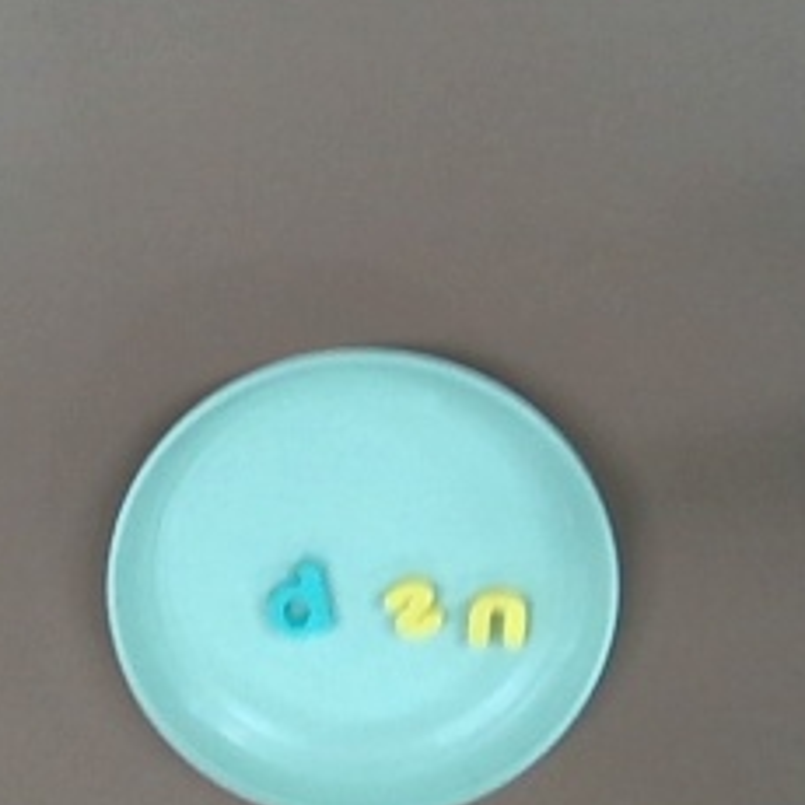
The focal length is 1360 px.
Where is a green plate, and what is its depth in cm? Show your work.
Pixel: (362, 456)
Edges: (106, 586), (621, 586)
Size in pixels = 621 - 106 = 515 px
Physical size ~ 19.9 cm
Distance from the camera = focal length * physical size / size in pixels = 1360 * 19.9 / 515 = 52.6 cm
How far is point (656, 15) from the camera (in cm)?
47.2
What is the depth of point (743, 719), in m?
0.56
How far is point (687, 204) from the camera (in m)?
0.49
